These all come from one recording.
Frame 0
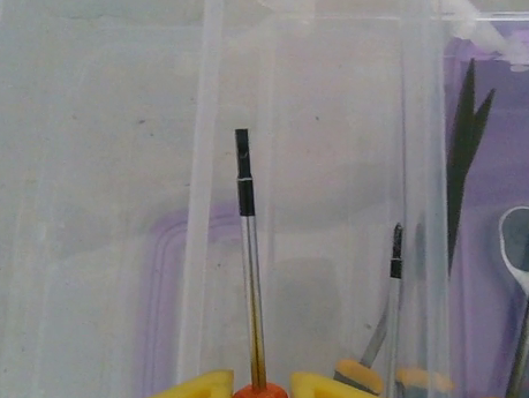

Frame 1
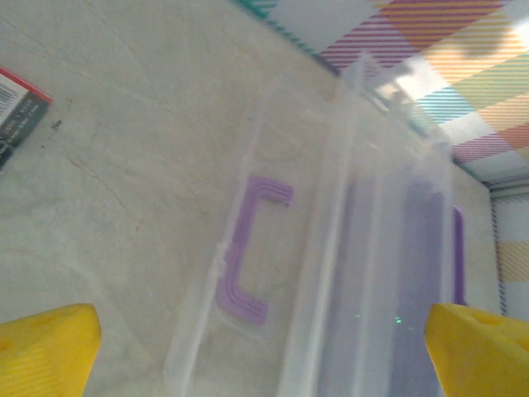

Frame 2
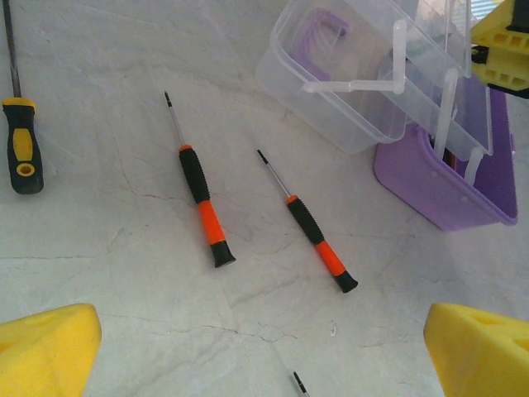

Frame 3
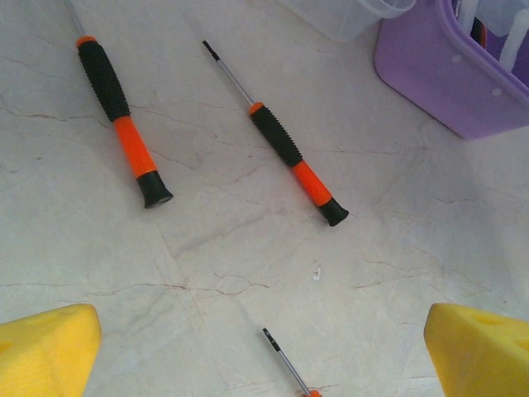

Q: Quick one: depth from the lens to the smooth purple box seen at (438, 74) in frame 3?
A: 247 mm.
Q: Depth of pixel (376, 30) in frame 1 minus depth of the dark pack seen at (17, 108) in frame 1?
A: 191 mm.
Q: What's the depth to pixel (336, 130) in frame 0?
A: 252 mm.
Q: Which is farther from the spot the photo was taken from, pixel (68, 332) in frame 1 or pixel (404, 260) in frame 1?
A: Pixel (404, 260) in frame 1.
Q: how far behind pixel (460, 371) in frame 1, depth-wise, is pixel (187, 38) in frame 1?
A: 211 mm.
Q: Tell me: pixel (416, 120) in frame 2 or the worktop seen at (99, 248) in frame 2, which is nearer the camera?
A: The worktop seen at (99, 248) in frame 2.
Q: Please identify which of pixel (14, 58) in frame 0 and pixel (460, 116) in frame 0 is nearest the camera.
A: Pixel (460, 116) in frame 0.
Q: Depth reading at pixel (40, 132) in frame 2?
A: 207 mm.
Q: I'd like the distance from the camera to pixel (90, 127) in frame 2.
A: 224 mm.
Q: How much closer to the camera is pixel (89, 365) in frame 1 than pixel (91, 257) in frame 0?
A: 152 mm.
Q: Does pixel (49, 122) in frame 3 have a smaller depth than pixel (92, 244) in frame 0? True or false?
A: True.
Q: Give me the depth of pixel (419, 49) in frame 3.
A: 239 mm.
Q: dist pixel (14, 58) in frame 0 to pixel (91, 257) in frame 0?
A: 131 mm.
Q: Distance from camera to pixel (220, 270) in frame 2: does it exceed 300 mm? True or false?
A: False.
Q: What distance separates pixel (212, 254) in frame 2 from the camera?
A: 237 mm.
